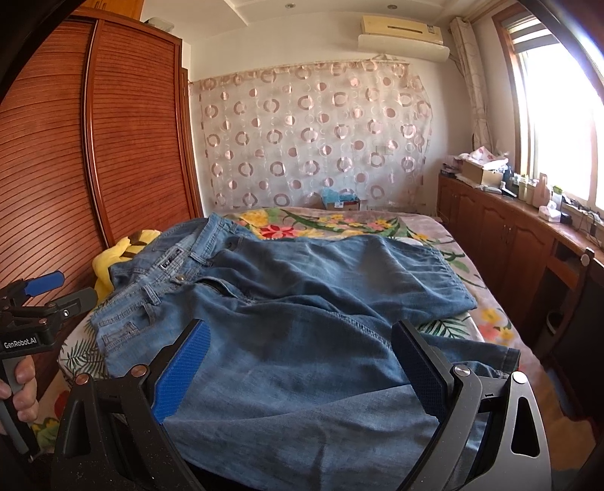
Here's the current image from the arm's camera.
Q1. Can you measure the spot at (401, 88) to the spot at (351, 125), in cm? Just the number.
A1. 61.7

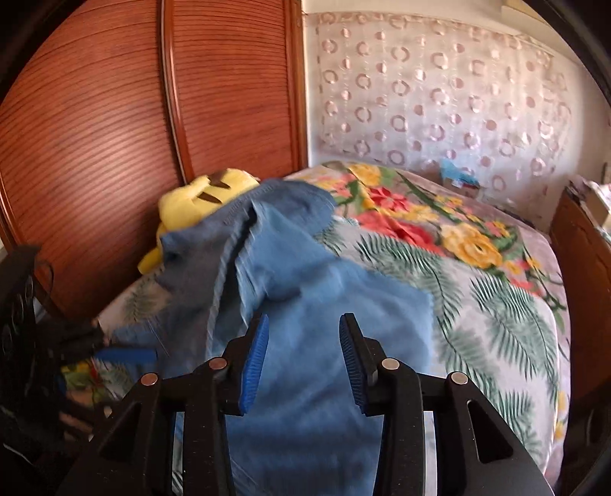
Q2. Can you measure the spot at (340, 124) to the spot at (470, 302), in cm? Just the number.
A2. 205.6

